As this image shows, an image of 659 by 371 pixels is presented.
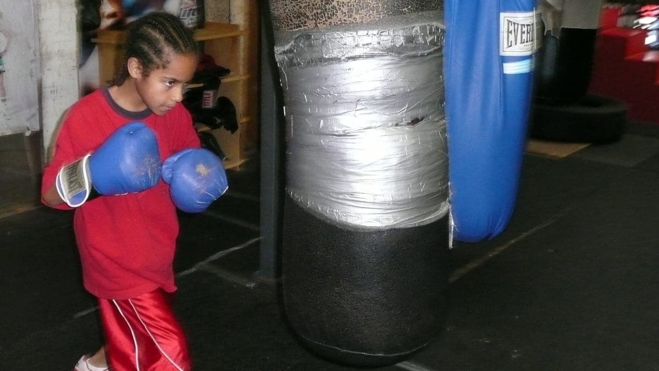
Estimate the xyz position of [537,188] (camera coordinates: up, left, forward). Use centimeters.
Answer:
(-2, -136, 437)

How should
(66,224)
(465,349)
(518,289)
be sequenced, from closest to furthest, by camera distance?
(465,349)
(518,289)
(66,224)

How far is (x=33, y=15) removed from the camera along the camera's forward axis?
11.5 feet

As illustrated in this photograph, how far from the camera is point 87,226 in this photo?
179 cm

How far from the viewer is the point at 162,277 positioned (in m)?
1.84

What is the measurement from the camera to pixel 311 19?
1448 mm

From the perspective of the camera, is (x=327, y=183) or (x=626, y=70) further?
(x=626, y=70)

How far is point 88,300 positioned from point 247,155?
2266 mm

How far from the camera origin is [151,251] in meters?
1.80

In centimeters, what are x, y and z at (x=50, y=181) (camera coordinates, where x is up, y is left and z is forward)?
(1, 71, 170)

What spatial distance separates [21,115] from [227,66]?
1.43m

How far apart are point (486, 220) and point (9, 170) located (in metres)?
3.00

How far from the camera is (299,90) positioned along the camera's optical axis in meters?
1.52

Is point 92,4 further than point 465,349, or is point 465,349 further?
point 92,4

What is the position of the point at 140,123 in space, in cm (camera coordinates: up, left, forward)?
(15, 47, 165)

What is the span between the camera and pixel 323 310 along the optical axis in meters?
1.57

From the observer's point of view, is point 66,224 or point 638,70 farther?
point 638,70

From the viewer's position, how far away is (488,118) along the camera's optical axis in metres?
2.09

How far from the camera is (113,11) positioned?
392 centimetres

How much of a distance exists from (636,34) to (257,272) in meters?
4.84

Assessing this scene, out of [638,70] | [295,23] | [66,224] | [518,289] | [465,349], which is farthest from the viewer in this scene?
[638,70]

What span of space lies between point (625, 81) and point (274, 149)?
4.45 m

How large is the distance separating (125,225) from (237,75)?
2.87 metres
